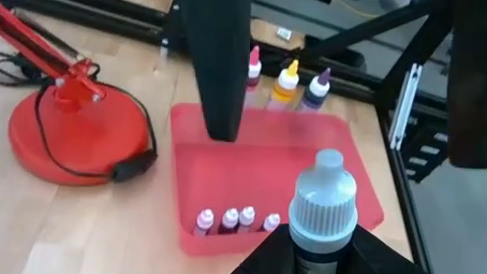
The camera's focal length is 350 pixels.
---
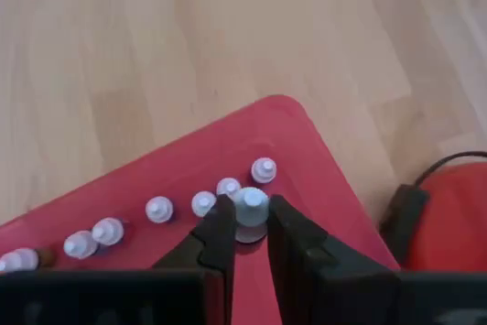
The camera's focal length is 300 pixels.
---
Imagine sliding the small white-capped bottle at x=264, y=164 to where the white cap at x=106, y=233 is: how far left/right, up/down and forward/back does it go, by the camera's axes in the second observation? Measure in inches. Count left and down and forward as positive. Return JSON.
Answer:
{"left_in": 4.1, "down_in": 1.7, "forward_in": -0.5}
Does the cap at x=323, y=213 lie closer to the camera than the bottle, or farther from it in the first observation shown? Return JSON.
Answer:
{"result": "closer"}
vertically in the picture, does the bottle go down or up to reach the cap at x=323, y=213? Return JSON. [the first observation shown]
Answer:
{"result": "down"}
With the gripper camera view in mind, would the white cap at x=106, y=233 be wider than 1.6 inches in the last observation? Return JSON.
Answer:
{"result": false}
